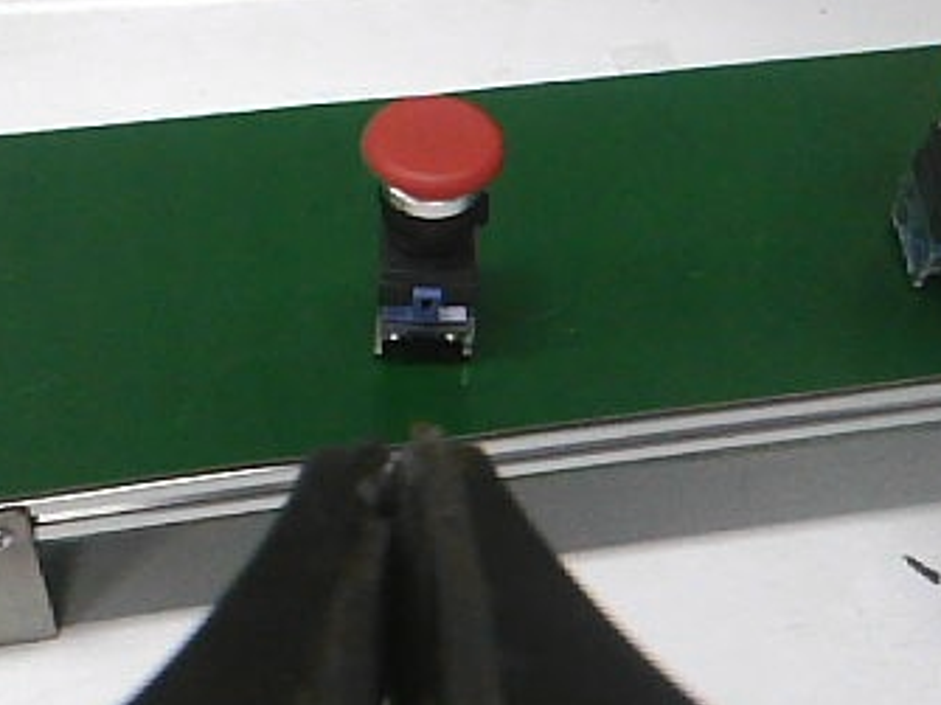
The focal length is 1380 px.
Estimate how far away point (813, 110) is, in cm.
50.0
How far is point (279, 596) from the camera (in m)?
0.09
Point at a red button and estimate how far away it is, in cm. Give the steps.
Location: (431, 144)
Edges: (363, 148), (504, 148)
Size in the image = 504 − 363 = 141 px
True size ≈ 3.8 cm
Distance = focal length × true size / size in the image = 1380 × 3.8 / 141 = 37.2 cm
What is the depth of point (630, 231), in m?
0.46
